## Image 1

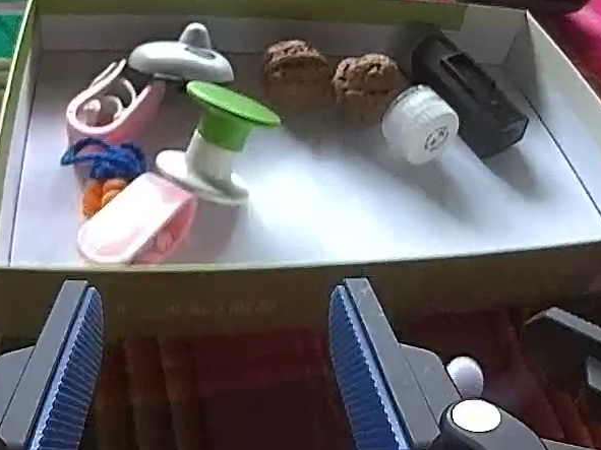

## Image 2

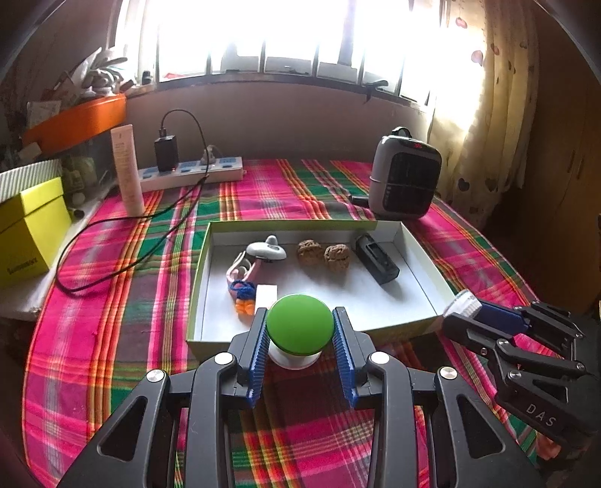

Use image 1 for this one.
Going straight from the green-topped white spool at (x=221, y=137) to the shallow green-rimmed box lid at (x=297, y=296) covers 5.9 cm.
